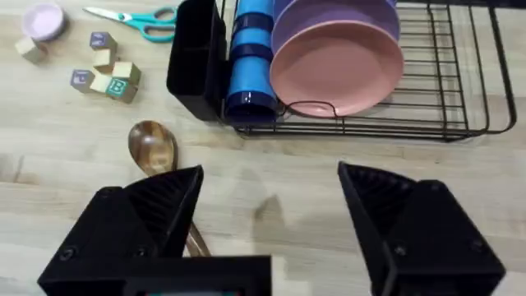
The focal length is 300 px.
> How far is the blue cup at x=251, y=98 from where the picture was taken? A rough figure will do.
Approximately 42 cm.
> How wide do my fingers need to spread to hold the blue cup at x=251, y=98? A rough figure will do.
Looks like 6 cm.
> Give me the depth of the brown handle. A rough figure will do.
Estimated at 44 cm.
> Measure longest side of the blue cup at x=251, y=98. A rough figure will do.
It's 10 cm long.
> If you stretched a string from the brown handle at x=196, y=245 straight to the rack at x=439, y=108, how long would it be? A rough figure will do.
Just about 45 cm.
